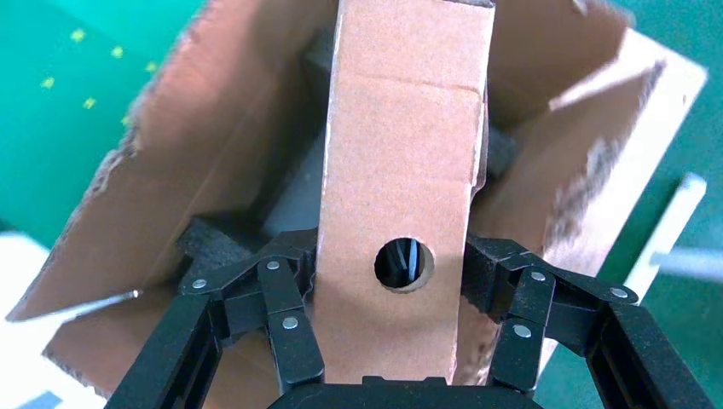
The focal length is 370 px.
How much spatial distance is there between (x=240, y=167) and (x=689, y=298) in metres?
0.652

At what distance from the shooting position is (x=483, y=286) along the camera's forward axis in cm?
12.5

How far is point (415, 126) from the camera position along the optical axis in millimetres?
122

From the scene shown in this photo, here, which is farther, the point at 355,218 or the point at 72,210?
the point at 72,210

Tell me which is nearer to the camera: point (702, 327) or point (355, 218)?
point (355, 218)

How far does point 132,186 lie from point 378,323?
25.9 centimetres

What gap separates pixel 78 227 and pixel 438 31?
285 millimetres

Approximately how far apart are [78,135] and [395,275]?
1.708 ft

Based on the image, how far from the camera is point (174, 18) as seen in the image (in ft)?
1.533

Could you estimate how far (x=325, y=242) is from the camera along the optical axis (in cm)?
12.4

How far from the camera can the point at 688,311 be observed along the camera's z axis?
0.539 metres

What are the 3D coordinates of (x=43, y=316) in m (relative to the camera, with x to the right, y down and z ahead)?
(-0.249, 0.084, 0.286)

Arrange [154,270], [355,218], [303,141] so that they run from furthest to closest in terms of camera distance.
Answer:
[303,141] → [154,270] → [355,218]

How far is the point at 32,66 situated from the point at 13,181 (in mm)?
150

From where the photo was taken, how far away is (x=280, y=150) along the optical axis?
1.632ft

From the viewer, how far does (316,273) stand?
0.125 metres

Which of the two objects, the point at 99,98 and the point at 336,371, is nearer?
the point at 336,371

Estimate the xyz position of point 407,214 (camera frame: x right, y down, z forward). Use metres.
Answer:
(0.014, 0.002, 0.125)

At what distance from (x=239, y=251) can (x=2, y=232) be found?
1.114ft

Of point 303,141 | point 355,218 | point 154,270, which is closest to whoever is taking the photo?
point 355,218

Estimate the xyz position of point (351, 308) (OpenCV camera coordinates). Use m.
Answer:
(-0.004, 0.034, 0.127)

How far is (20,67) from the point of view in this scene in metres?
0.470

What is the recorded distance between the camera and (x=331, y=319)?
0.417 feet
